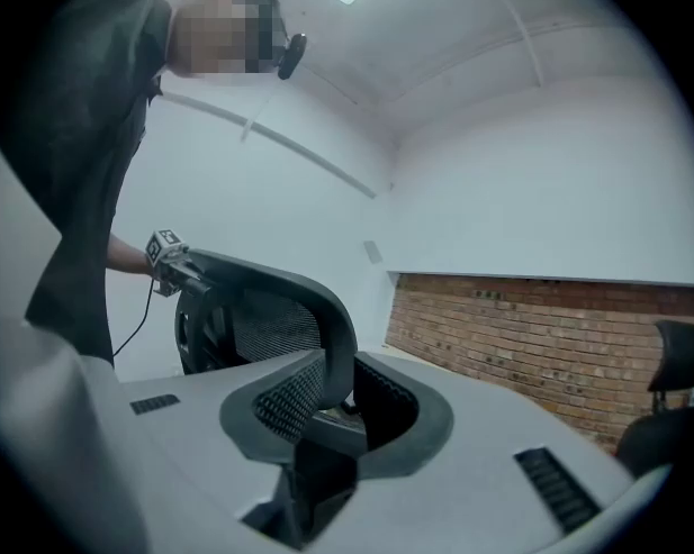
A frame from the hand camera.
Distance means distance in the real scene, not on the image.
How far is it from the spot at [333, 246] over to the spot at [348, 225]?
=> 0.254 m
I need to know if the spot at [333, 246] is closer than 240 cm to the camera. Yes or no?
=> yes
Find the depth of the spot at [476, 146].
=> 1.003 m
